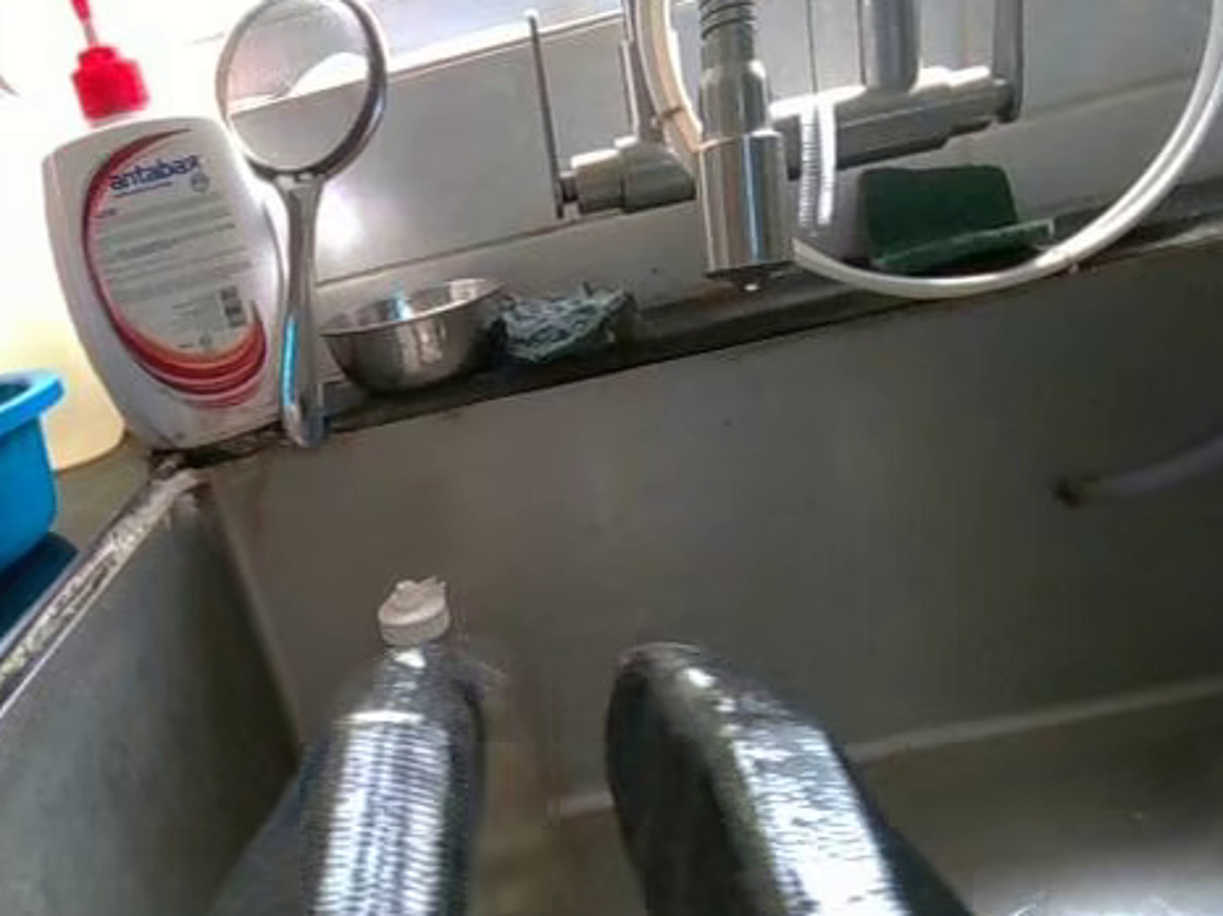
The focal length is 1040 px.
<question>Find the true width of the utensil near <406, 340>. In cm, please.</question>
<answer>Looks like 7.1 centimetres.</answer>
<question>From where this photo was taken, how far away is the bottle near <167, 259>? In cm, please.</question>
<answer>Its depth is about 43.4 centimetres.</answer>
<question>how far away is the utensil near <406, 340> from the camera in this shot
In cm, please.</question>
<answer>44.8 centimetres, roughly.</answer>
